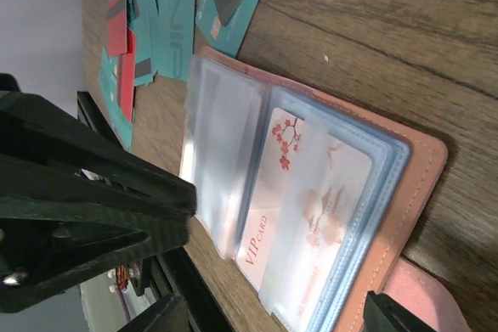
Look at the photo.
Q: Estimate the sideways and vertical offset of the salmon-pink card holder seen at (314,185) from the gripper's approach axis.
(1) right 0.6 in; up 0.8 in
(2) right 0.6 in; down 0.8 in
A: 1
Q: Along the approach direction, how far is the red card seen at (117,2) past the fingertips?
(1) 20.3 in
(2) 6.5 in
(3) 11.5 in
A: 3
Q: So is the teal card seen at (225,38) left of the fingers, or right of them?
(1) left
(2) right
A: 1
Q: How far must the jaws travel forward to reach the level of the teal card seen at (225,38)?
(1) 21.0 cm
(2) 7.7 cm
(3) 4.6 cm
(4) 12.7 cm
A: 4
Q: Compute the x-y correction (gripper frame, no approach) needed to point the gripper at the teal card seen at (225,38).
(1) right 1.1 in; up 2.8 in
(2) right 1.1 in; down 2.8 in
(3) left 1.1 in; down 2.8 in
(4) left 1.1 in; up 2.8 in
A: 4
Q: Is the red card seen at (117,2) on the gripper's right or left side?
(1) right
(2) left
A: 2
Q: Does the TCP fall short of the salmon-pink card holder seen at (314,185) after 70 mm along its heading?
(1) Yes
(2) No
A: 2
